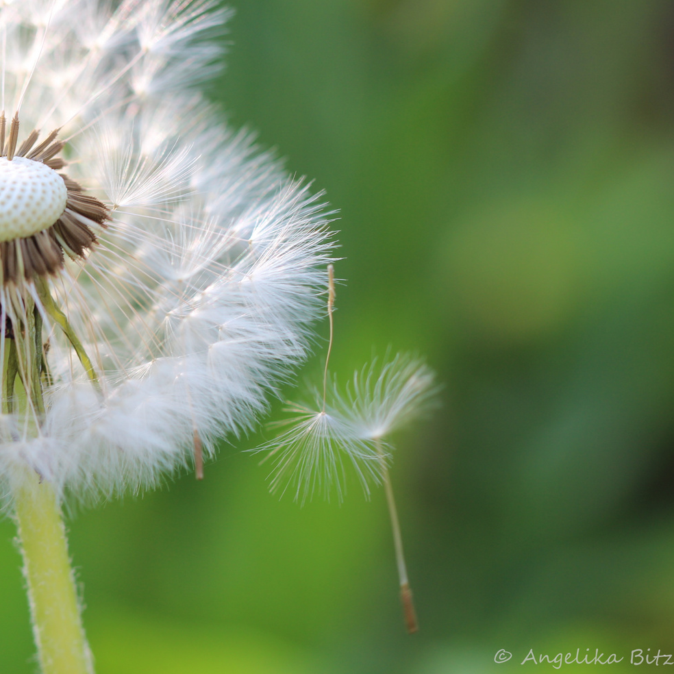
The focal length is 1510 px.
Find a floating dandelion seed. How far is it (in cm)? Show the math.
Location: (354, 439)
Opposite edges: (331, 296), (407, 629)
Size in pixels = sqrt((407 - 331)**2 + (629 - 296)**2) = 342 px
Real size ~ 2.3 cm
Depth = focal length * real size / size in pixels = 1510 * 2.3 / 342 = 10.2 cm
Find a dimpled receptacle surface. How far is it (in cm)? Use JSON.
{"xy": [0, 199], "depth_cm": 10.2}
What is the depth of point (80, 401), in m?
0.104
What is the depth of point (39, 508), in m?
0.098
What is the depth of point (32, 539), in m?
0.097
